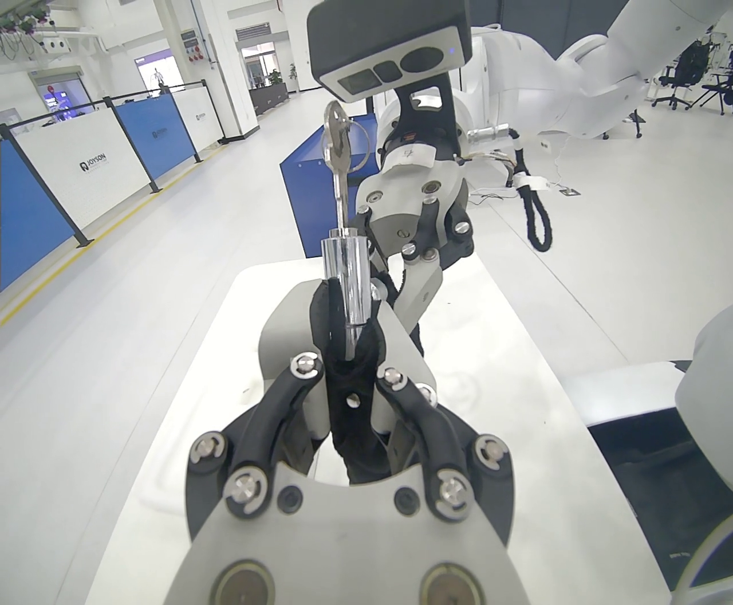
**Question:** Would the key at (335,154) be more than 22 centimeters from the camera in this shot?
**Answer:** No.

**Question:** Is pixel (337,419) less than 14 centimeters away from where the picture was taken?
**Answer:** Yes.

**Question:** Who is nearer to the camera, the lock at (349,281) or pixel (259,27)?
**Answer:** The lock at (349,281).

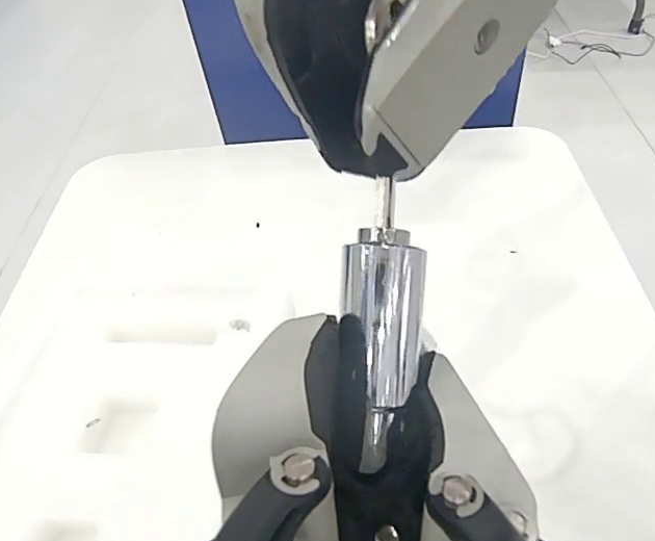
**Question:** Would pixel (30,192) be more than 70 centimeters from the camera in this shot?
**Answer:** Yes.

**Question:** Is the chrome cylinder lock at (385,318) less than 20 centimeters away from where the picture was taken?
**Answer:** Yes.

**Question:** Who is nearer to the camera, pixel (533,171) or pixel (152,29)?
**Answer:** Pixel (533,171).

